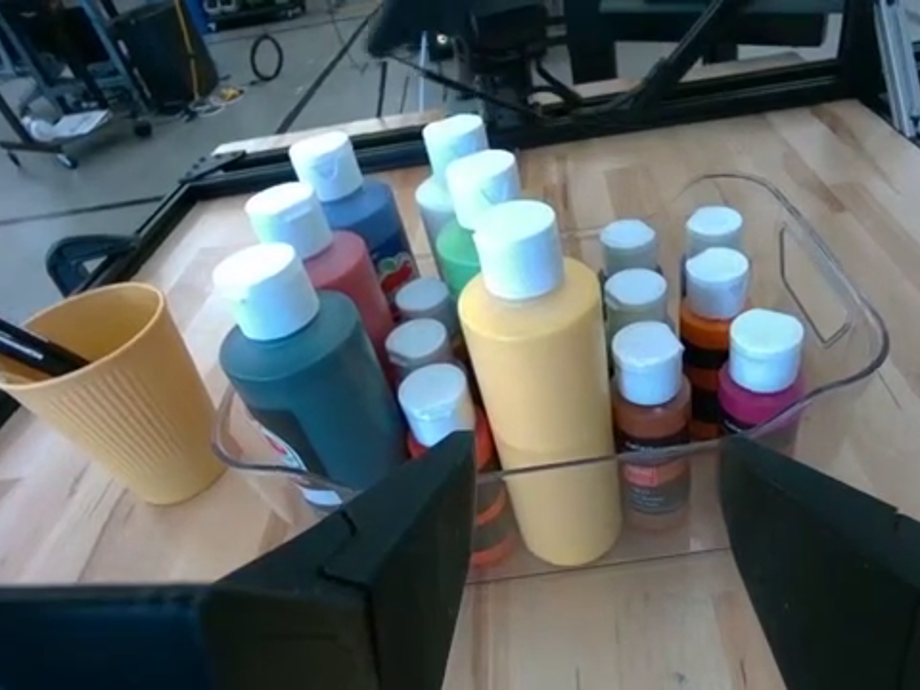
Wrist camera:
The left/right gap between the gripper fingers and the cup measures 214 millimeters to the left.
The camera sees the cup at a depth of 302 millimeters.
